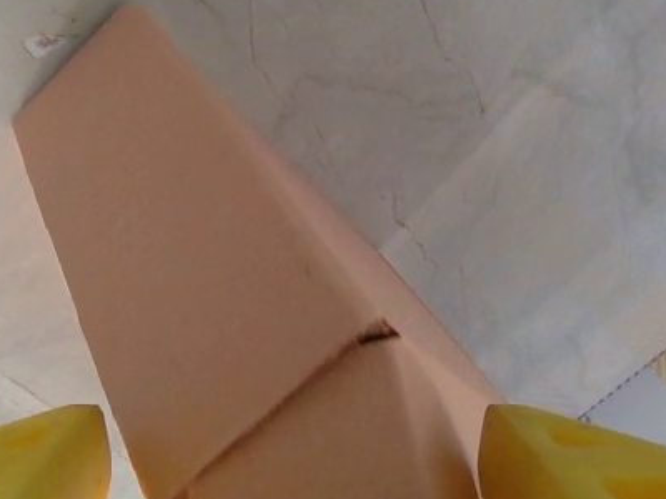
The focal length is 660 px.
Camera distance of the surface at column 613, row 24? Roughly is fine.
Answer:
Somewhere near 26 cm.
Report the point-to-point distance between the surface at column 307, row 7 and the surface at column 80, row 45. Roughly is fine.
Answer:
~6 cm
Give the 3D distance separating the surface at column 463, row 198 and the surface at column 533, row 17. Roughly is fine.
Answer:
~8 cm
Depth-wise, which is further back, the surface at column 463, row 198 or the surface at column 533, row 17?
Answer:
the surface at column 463, row 198
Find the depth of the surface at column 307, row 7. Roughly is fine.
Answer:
17 cm or so.
